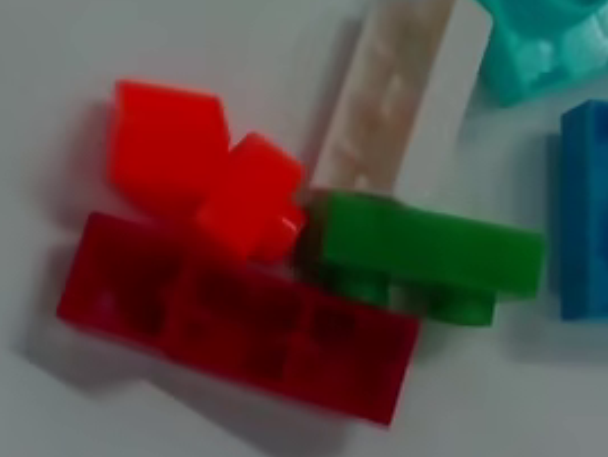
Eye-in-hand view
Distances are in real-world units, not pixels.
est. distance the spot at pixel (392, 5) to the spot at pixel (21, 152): 5.8 cm
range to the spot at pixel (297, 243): 19.6 cm
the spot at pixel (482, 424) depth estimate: 20.3 cm
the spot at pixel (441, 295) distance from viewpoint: 19.7 cm
